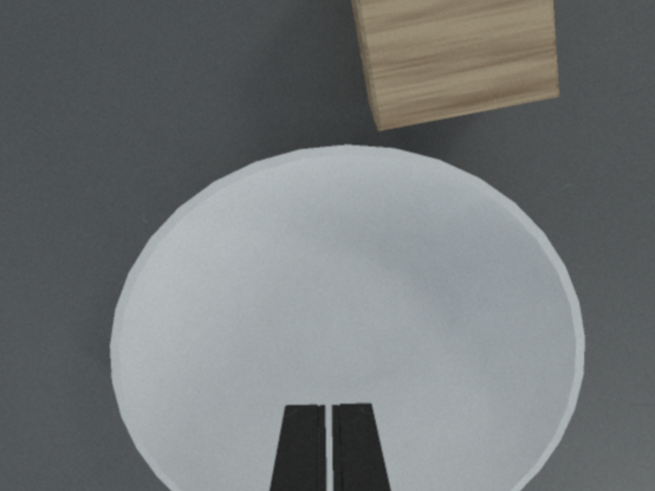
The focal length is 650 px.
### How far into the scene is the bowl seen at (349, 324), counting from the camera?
0.268 m

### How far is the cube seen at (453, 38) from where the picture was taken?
0.180 m

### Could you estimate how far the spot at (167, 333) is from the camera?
0.246 m

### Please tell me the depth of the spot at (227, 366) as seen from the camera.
0.268 m

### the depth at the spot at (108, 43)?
0.233 m

